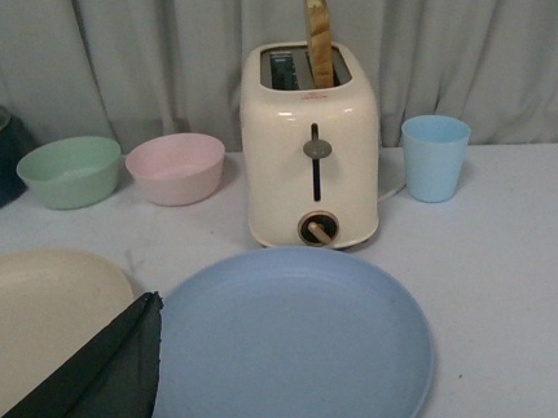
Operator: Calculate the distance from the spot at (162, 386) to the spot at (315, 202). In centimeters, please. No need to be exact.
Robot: That's roughly 20 centimeters.
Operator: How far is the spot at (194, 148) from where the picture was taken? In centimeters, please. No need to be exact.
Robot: Roughly 69 centimeters.
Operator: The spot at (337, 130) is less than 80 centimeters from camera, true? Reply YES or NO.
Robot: YES
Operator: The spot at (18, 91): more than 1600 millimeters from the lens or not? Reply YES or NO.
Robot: NO
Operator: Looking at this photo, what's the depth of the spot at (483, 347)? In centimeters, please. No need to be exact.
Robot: About 42 centimeters from the camera.
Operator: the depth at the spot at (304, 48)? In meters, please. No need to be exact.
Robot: Looks like 0.60 meters.
